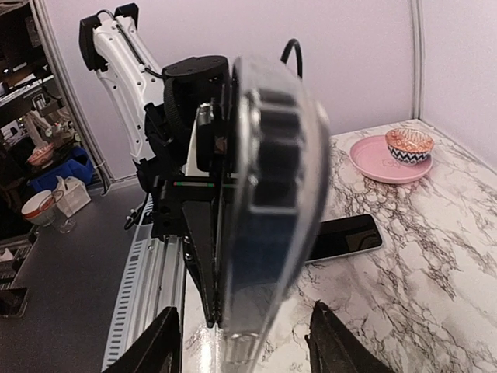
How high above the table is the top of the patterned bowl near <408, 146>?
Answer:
It reaches 2.5 inches.
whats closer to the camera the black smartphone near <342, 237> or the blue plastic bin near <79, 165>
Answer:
It looks like the black smartphone is nearer.
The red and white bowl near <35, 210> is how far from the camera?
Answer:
The red and white bowl near <35, 210> sits about 23.6 inches away.
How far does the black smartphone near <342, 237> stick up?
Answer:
Its top is 0.7 inches up.
